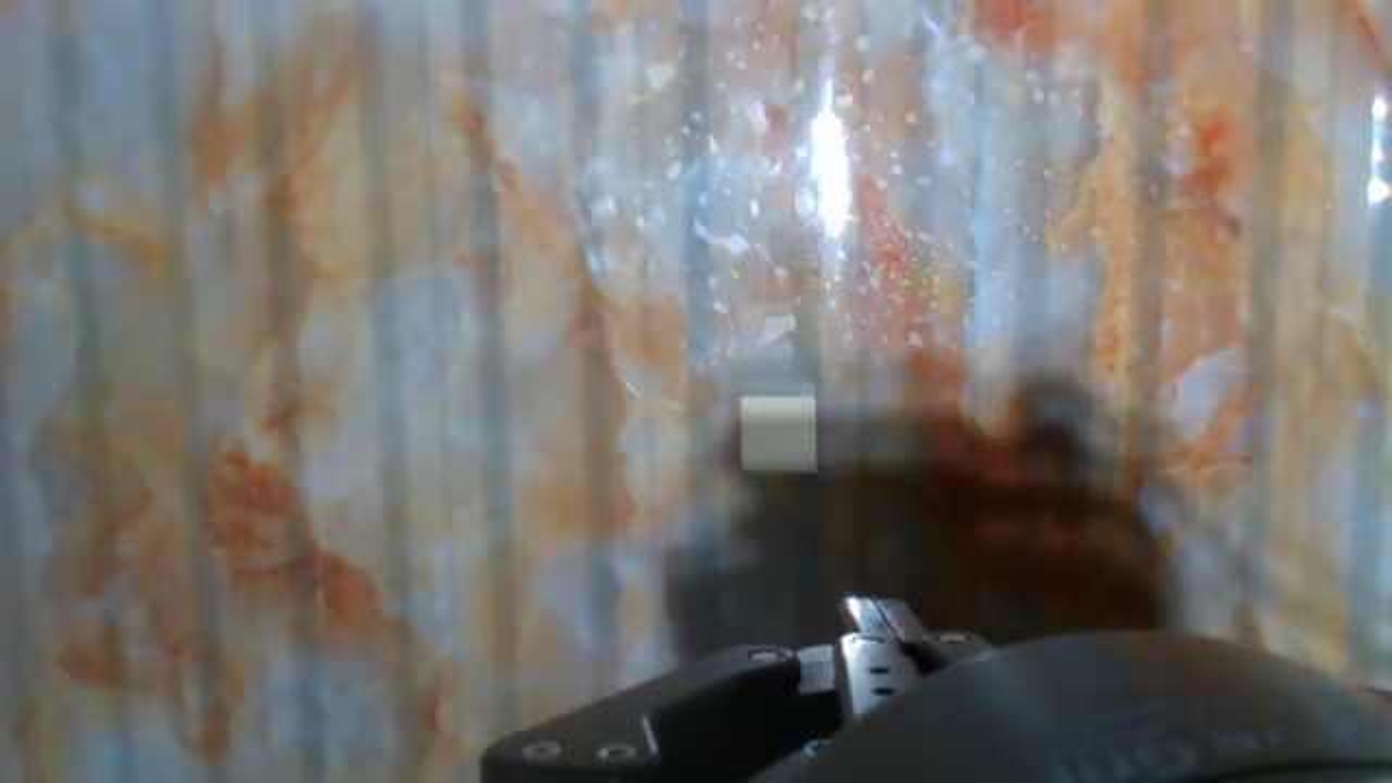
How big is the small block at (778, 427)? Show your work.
True size ≈ 2.9 cm
Edges: (778, 396), (778, 470)
Apparent size = 470 - 396 = 74 px
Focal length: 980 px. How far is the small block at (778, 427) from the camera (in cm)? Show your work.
Depth = focal length × true size / apparent size = 980 × 2.9 / 74 = 38.4 cm
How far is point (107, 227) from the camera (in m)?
0.427
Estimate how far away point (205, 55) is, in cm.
41.6
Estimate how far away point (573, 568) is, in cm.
43.1
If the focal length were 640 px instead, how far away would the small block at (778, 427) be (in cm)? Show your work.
Depth = focal length × true size / apparent size = 640 × 2.9 / 74 = 25.1 cm
